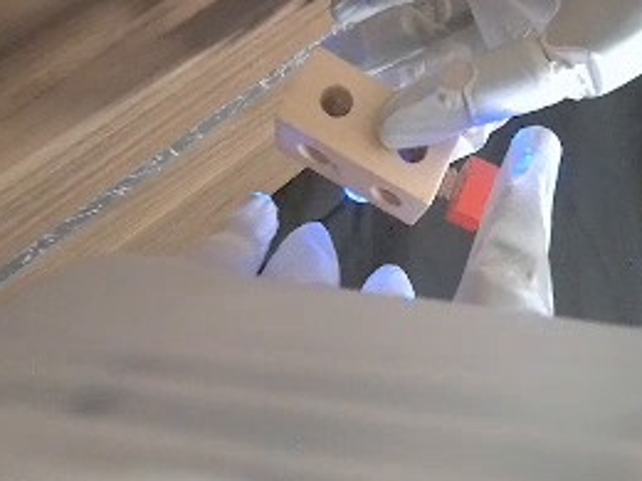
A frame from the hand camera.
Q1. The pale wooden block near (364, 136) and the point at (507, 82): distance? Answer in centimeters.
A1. 5.1 centimeters

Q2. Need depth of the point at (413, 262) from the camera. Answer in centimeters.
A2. 60.4 centimeters

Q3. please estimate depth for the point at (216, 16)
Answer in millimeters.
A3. 254 millimeters

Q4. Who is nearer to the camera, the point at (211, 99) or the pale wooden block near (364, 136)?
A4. the pale wooden block near (364, 136)

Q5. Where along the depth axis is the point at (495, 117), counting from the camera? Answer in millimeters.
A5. 168 millimeters

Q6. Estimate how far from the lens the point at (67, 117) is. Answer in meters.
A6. 0.249 meters

